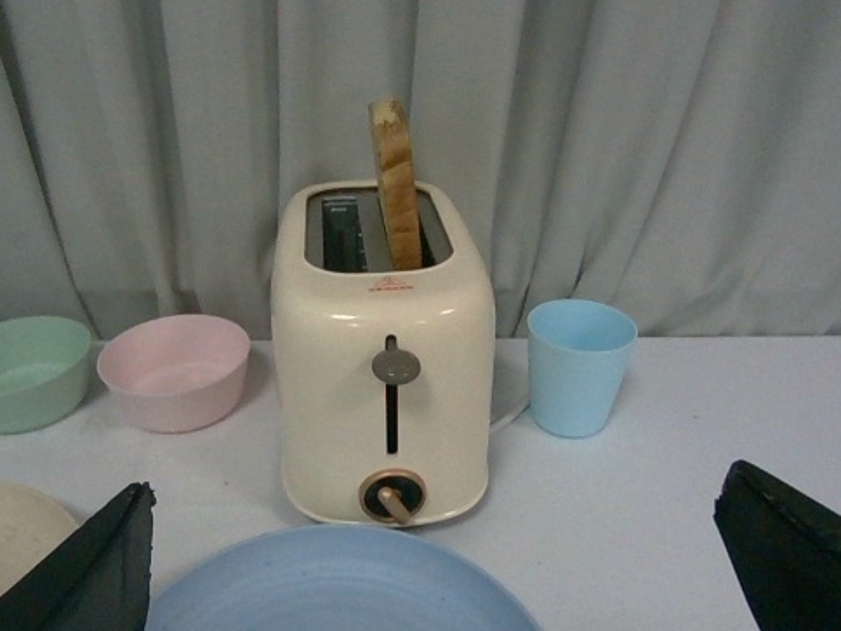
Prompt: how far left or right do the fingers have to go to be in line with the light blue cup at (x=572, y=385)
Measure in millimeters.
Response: Right 144 millimeters.

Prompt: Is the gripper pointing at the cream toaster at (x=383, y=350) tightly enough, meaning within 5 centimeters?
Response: No.

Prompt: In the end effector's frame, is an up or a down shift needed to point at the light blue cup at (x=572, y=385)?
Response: Down.

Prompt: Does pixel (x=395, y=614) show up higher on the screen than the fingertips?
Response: No.

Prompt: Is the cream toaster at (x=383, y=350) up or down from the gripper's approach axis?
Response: Down.

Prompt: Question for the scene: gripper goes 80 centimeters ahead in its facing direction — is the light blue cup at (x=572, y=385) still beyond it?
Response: No.

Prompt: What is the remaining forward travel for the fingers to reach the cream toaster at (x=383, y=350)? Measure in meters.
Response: Approximately 0.229 meters.

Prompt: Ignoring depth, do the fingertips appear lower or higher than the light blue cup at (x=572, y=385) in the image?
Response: Lower.

